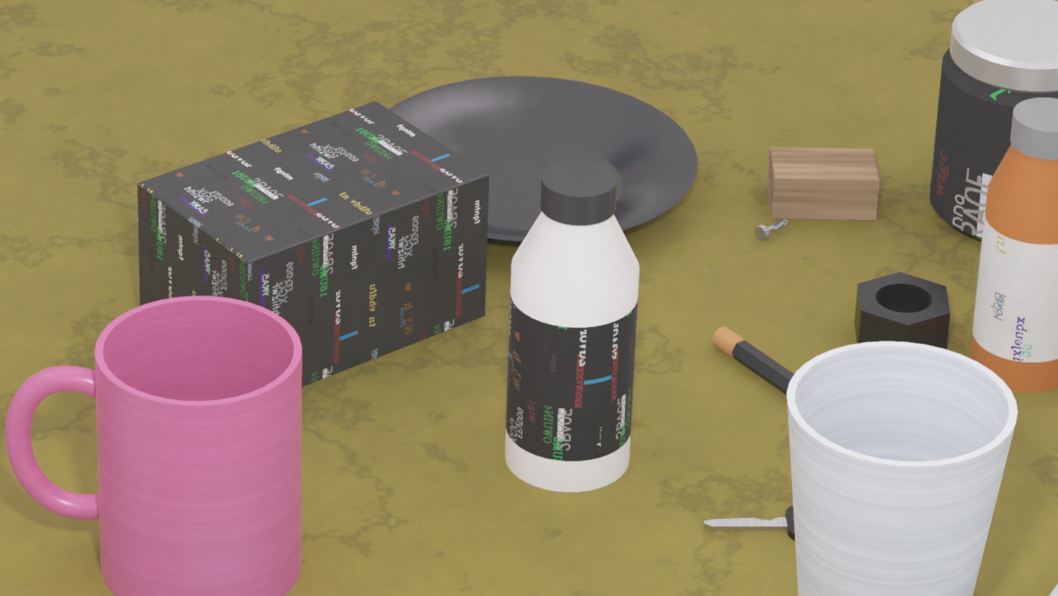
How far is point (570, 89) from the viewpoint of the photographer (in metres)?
1.91

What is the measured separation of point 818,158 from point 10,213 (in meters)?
0.37

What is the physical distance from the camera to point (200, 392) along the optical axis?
160.2 cm

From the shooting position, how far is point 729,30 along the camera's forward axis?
200.4cm

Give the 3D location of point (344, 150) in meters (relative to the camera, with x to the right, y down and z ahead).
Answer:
(-0.079, -0.063, 1.742)

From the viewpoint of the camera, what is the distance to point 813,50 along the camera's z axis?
78.30 inches

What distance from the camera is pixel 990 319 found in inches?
67.67

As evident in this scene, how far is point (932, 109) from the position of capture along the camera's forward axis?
6.368ft

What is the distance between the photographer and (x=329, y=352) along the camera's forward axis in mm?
1714

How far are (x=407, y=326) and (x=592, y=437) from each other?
0.433ft

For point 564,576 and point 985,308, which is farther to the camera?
point 985,308

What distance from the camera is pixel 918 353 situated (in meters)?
1.54

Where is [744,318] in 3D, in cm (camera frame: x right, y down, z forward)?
(9.4, 0.9, 177.2)

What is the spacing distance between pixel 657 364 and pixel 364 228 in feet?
0.47

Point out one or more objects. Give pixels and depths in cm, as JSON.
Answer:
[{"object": "block", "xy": [822, 184], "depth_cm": 183.7}, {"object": "mug", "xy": [185, 460], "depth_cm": 152.8}]

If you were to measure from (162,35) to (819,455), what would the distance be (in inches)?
23.64

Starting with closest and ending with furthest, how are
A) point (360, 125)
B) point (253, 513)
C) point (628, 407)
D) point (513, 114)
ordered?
point (253, 513) < point (628, 407) < point (360, 125) < point (513, 114)

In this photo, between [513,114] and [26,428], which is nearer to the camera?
[26,428]
